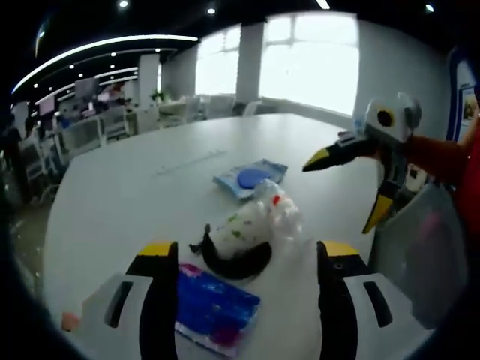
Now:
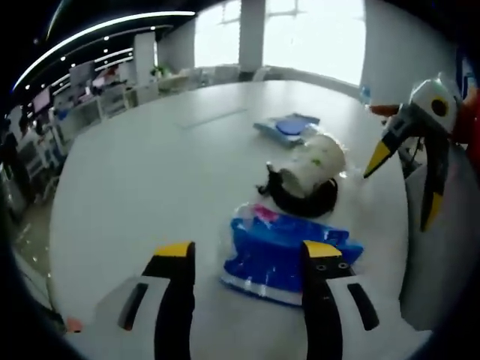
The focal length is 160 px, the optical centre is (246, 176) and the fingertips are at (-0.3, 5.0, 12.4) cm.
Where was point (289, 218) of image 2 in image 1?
[209, 277]
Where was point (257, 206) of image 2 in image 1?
[185, 263]
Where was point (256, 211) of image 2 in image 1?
[183, 267]
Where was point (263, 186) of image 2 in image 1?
[196, 245]
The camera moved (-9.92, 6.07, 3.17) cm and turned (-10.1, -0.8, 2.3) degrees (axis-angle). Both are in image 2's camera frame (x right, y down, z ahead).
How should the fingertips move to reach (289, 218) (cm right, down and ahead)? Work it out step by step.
Match in image 1: (209, 277)
Lens distortion: too large to triangulate
Estimated depth: about 18.4 cm
Right of the camera: about 5.3 cm
Down from the camera: about 5.1 cm
From the fingertips = (right, down, depth) - fingertips = (5.3, 5.1, 18.4) - (-0.3, 5.0, 12.4) = (5.6, 0.1, 6.0) cm
Between the fingers? no
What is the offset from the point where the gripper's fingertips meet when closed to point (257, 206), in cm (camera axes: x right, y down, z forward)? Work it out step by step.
Match in image 1: (185, 263)
Lens distortion: too large to triangulate
Estimated depth: about 19.2 cm
Right of the camera = (x - centre x) * depth / focal length = (257 - 246) * 19.2 / 160 = 1.3 cm
Down from the camera = (y - centre y) * depth / focal length = (206 - 176) * 19.2 / 160 = 3.6 cm
From the fingertips = (right, down, depth) - fingertips = (1.3, 3.6, 19.2) - (-0.3, 5.0, 12.4) = (1.6, -1.4, 6.8) cm
Between the fingers? no
